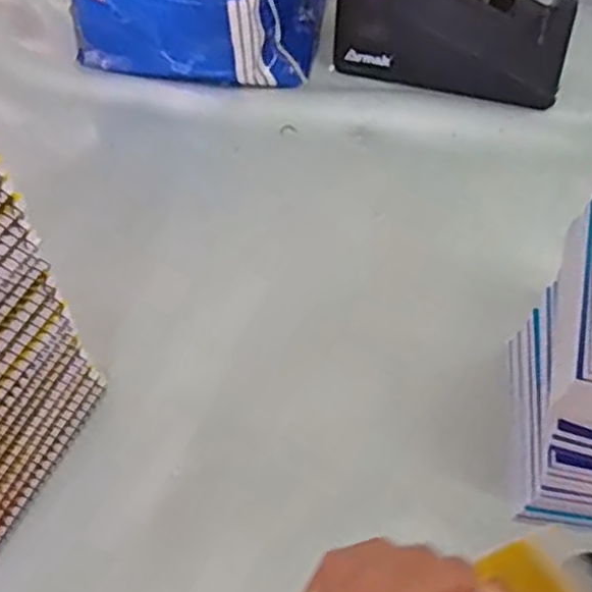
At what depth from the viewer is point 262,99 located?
0.66 meters

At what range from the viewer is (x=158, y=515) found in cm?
43.5

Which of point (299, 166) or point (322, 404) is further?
point (299, 166)

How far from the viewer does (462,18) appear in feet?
2.11

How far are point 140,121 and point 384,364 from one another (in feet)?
1.01

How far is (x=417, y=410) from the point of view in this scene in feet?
1.58

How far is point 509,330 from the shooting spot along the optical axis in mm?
507

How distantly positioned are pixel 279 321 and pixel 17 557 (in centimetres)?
22.5

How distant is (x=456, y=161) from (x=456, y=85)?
0.10 metres

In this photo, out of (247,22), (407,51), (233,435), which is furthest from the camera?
(407,51)

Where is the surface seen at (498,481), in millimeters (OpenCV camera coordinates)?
(126, 115, 445)

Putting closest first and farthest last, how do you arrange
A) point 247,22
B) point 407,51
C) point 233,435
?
1. point 233,435
2. point 247,22
3. point 407,51

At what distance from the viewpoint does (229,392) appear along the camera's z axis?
1.584 ft

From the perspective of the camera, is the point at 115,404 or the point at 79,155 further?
the point at 79,155

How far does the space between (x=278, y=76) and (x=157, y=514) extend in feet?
1.29

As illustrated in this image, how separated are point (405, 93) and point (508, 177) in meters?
0.13

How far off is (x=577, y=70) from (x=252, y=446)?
462 mm

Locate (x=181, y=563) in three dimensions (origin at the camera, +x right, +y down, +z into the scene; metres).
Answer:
(-0.068, 0.160, 0.423)

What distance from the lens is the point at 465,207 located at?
576 mm

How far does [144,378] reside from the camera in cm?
48.8

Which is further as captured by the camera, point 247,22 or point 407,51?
point 407,51

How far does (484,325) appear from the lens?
1.676 feet

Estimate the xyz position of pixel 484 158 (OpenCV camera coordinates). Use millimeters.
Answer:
(155, -111, 615)
